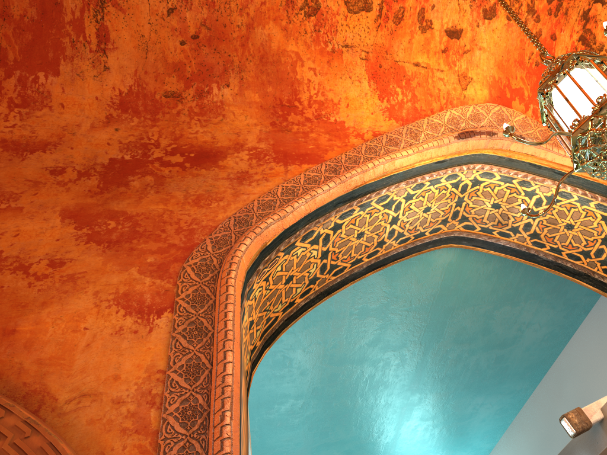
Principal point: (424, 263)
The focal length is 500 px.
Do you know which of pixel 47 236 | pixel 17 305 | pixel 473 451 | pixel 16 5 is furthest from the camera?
pixel 473 451

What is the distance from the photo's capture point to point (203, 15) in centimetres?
351

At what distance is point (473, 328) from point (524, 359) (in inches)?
53.5

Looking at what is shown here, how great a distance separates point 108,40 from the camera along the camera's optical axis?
3.36 meters

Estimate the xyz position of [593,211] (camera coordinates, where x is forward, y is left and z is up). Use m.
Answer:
(4.34, -1.44, 0.45)

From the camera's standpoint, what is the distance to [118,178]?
2997 millimetres

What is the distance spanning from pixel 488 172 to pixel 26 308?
10.5ft

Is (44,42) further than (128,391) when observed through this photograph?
Yes

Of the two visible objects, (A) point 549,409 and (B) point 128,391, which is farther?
(A) point 549,409

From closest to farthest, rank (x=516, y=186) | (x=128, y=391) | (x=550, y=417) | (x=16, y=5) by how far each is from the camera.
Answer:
(x=128, y=391)
(x=16, y=5)
(x=516, y=186)
(x=550, y=417)

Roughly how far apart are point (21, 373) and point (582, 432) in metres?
3.51

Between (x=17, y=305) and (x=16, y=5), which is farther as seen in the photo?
(x=16, y=5)

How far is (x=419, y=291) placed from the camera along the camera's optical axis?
5.38 meters

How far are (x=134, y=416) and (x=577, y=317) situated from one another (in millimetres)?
5545

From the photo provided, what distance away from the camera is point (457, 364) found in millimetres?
6768

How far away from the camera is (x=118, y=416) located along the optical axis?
81.2 inches

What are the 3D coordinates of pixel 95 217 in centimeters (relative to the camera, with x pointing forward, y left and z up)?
(276, 181, 25)

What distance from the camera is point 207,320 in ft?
7.97

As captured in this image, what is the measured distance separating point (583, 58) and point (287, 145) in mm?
2009

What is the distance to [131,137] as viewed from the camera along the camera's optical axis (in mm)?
3246

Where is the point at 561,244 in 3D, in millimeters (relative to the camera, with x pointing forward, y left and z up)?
(4666, -1258, 173)

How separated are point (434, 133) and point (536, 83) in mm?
1153

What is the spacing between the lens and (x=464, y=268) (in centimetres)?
527
